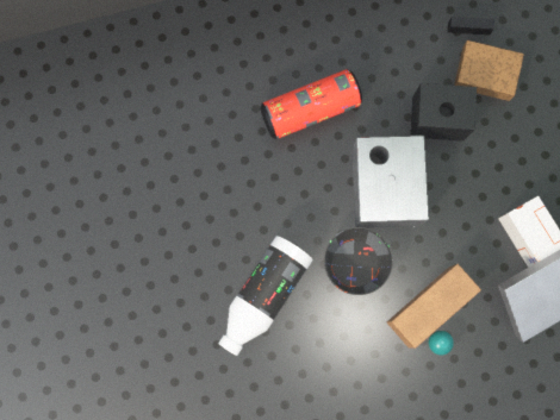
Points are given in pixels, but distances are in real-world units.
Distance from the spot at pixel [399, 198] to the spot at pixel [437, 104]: 138mm
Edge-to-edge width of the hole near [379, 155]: 26mm
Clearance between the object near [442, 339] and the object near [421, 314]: 5mm
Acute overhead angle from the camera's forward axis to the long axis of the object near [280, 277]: 30 deg
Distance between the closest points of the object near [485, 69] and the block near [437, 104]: 14mm
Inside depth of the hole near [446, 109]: 20mm
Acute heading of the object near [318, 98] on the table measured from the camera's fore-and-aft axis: 64 deg
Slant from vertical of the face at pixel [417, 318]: 90 deg
